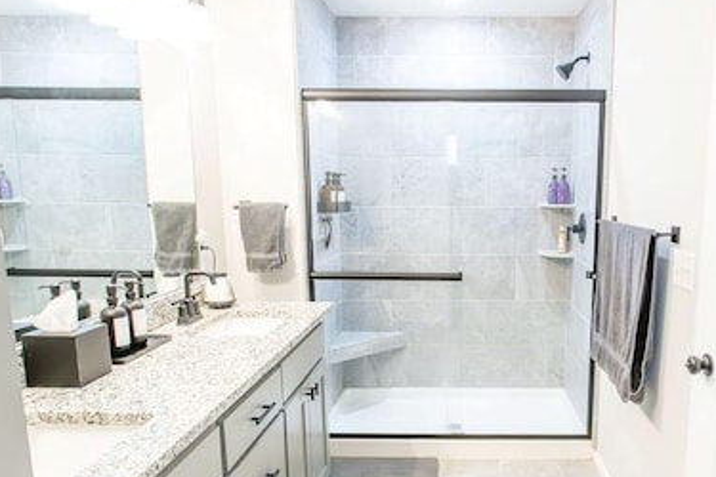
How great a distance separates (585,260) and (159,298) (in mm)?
2234

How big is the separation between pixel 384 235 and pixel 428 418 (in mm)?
1244

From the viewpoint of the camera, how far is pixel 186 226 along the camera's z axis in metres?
2.64

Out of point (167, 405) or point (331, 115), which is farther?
point (331, 115)

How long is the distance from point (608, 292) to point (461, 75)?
1.92m

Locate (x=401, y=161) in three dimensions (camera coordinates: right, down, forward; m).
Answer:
(0.31, -0.50, 3.77)

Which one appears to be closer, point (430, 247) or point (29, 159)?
point (29, 159)

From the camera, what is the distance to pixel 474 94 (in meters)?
2.87

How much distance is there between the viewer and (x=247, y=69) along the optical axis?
2993 mm

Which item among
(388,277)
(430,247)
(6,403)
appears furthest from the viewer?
(430,247)

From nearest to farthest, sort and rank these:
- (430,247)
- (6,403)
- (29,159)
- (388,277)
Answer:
(6,403), (29,159), (388,277), (430,247)

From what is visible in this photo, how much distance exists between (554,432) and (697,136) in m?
1.96

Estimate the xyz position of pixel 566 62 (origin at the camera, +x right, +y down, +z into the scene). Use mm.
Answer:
(1365, -1144, 3602)

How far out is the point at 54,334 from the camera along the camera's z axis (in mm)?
1653

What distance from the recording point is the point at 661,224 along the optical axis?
6.39 feet

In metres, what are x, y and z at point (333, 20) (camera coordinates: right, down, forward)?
(-0.12, -1.36, 3.77)

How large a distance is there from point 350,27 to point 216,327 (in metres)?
2.26

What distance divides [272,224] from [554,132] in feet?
6.38

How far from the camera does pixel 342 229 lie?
3.72m

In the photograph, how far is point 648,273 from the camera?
1898mm

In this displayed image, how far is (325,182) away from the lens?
3.45 m

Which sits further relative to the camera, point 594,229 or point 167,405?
point 594,229

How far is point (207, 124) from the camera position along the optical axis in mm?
2917
